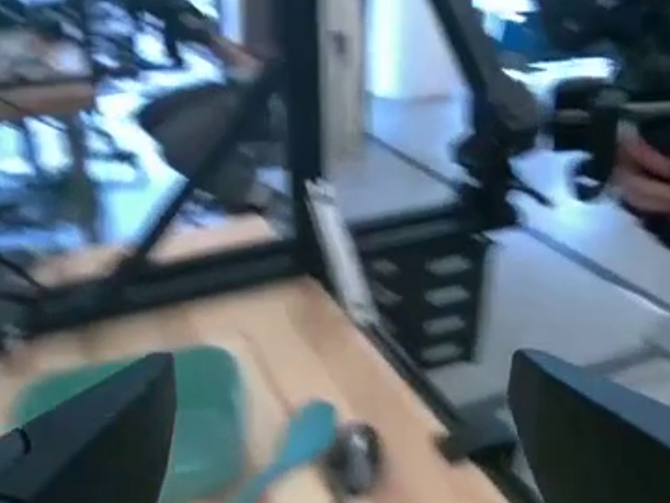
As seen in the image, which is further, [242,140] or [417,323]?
[417,323]

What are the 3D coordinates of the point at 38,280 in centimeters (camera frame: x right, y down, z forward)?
(-32.3, 3.1, 63.5)

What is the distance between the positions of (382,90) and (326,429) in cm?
394.9

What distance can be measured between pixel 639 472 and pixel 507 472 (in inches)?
14.64

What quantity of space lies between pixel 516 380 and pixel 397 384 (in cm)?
40.5

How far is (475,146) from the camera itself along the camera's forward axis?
2.352ft

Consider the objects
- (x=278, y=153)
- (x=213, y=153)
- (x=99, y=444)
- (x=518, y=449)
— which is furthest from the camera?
(x=278, y=153)

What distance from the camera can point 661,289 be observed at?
7.423ft

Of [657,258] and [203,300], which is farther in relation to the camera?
[657,258]

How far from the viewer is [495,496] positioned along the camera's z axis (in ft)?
1.308

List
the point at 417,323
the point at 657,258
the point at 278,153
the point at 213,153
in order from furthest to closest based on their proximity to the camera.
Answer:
1. the point at 657,258
2. the point at 417,323
3. the point at 278,153
4. the point at 213,153

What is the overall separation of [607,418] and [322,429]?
1.228 ft

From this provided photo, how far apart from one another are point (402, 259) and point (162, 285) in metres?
0.272

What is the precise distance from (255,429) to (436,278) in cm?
34.4

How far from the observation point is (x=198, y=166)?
1.874 ft

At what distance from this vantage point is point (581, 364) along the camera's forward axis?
1827mm

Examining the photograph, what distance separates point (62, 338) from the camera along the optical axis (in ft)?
1.867

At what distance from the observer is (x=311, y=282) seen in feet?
2.173

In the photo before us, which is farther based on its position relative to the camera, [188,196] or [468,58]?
[468,58]

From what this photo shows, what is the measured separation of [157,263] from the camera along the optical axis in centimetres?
65.4

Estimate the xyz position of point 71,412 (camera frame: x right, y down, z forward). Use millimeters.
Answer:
(-34, 21, 76)

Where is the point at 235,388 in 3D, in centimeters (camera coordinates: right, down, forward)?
(-7.3, 10.0, 43.5)

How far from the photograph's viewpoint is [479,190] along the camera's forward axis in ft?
2.423
